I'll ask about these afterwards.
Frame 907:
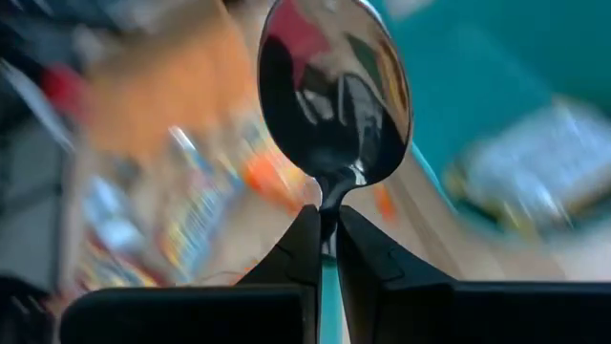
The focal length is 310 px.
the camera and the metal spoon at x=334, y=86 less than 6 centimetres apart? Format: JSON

{"answer": false}

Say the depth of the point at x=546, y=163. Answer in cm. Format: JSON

{"answer_cm": 24.2}

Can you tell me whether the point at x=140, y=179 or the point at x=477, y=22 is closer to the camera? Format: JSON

{"answer": "point at x=477, y=22"}

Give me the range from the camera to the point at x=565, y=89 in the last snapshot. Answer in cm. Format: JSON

{"answer_cm": 30.0}

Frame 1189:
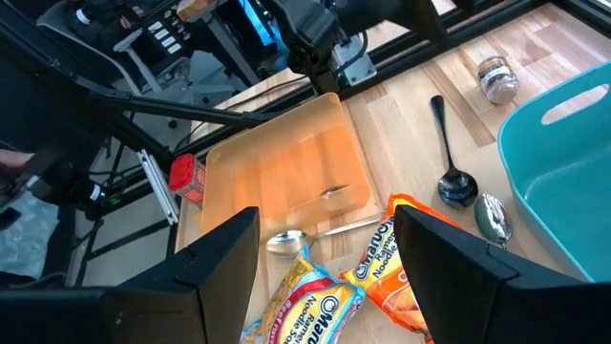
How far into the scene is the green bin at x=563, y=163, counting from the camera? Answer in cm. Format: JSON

{"answer_cm": 33.8}

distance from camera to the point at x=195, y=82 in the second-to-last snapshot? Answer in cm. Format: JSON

{"answer_cm": 53.0}

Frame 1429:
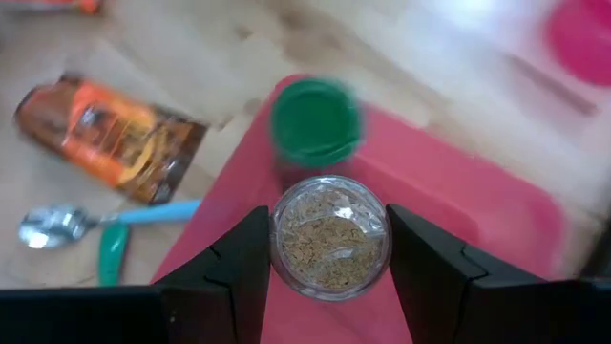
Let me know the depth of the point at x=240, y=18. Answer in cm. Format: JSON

{"answer_cm": 28.5}

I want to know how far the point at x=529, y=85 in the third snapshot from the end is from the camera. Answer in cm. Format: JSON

{"answer_cm": 33.3}

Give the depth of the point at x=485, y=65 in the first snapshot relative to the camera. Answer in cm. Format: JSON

{"answer_cm": 36.2}

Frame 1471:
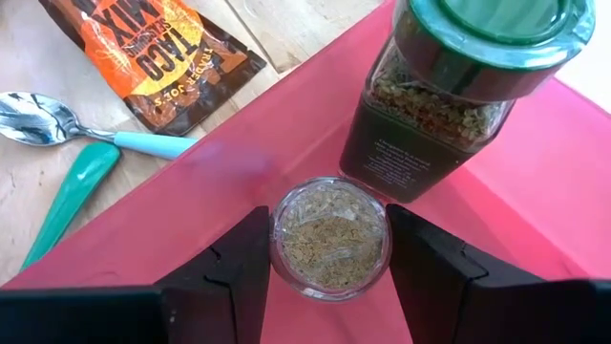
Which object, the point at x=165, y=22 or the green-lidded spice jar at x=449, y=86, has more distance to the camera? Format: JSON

{"answer": "point at x=165, y=22"}

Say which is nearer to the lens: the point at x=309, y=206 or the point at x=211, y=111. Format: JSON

{"answer": "point at x=309, y=206"}

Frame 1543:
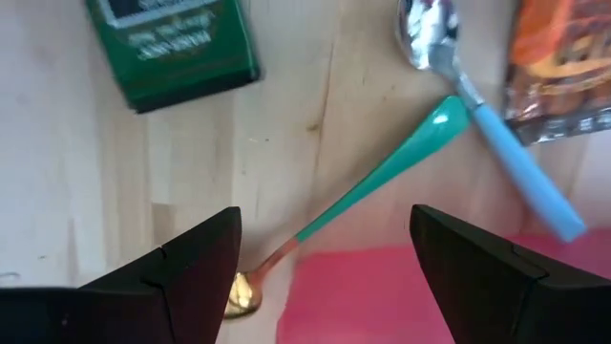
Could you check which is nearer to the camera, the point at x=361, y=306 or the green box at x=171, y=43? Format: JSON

{"answer": "green box at x=171, y=43"}

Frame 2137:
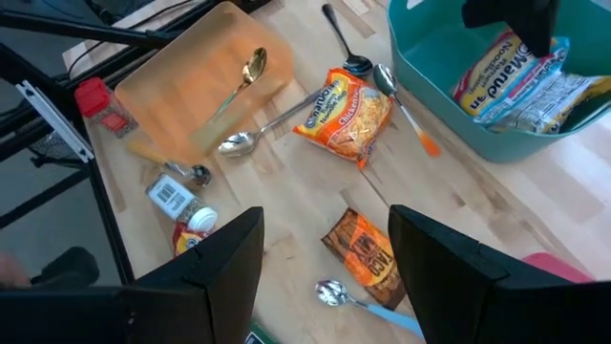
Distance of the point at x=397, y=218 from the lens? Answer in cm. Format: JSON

{"answer_cm": 10.9}

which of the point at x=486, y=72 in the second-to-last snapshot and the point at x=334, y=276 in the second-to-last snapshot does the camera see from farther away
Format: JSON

{"answer": "point at x=334, y=276 in the second-to-last snapshot"}

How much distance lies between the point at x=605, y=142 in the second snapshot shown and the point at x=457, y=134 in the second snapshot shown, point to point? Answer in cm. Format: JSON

{"answer_cm": 15.0}

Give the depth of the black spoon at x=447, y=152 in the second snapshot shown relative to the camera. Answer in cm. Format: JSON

{"answer_cm": 41.9}

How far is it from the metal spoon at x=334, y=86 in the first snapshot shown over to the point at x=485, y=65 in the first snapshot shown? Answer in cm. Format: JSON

{"answer_cm": 34.2}

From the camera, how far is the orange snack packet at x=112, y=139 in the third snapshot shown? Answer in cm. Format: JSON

{"answer_cm": 24.4}

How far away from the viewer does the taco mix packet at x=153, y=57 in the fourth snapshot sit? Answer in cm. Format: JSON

{"answer_cm": 18.7}

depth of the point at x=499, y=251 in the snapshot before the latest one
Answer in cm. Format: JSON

{"answer_cm": 7.4}

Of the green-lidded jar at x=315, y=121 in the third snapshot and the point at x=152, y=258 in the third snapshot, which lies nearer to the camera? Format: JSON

{"answer": "green-lidded jar at x=315, y=121 in the third snapshot"}

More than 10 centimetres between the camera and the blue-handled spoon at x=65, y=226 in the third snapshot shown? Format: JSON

{"answer": true}

